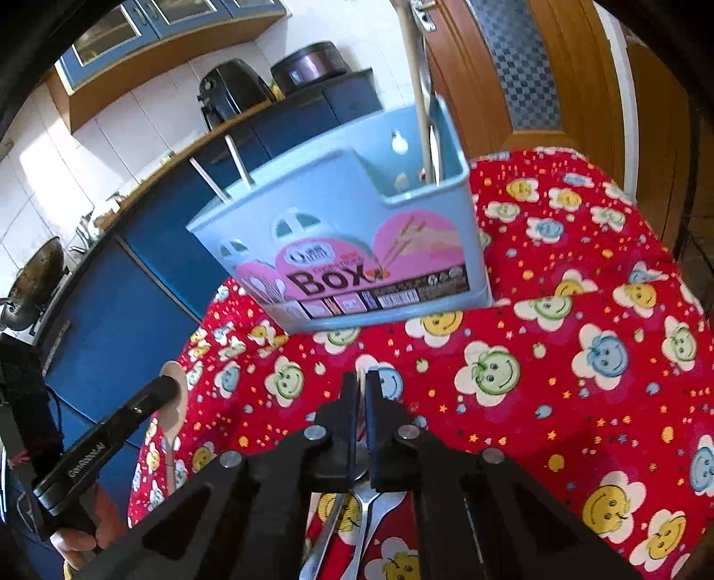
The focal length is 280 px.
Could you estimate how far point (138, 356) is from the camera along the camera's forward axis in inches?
18.61

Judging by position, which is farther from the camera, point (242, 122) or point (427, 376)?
point (242, 122)

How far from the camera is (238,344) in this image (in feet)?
0.965

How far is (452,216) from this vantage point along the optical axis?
0.131 meters

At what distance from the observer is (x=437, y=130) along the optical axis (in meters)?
0.129

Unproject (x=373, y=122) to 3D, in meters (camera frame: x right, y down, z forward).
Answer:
(0.010, -0.121, 0.146)

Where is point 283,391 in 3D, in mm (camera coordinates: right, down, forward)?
(-58, 63, 202)

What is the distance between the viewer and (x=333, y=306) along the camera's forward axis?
19.8 cm

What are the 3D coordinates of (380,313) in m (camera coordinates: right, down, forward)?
(0.016, 0.003, 0.195)

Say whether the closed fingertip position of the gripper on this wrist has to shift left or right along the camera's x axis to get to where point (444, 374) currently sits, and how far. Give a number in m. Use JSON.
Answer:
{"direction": "right", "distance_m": 0.052}

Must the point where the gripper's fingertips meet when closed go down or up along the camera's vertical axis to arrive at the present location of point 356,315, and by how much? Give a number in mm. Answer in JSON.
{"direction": "up", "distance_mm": 33}

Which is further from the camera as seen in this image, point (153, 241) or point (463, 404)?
point (153, 241)

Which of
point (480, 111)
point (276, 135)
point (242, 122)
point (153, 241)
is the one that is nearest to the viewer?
point (153, 241)

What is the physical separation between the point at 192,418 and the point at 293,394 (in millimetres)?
141

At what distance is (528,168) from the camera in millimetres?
253

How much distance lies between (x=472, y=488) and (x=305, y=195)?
0.468 ft

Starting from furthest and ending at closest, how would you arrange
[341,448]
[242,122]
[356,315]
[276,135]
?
1. [276,135]
2. [242,122]
3. [356,315]
4. [341,448]

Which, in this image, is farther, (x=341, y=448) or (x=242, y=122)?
(x=242, y=122)

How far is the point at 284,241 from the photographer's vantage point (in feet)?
0.516

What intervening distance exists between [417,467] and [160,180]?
0.684 metres

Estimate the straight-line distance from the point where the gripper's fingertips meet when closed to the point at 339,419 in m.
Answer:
0.041

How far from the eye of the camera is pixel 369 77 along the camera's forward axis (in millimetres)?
960

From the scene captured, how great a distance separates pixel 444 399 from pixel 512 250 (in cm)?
14.5

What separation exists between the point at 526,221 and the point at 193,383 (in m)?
0.389

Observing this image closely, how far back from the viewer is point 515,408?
125 mm

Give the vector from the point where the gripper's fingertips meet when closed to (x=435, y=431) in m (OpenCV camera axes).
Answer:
(0.043, 0.033, 0.012)

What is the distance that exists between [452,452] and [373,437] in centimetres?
2.5
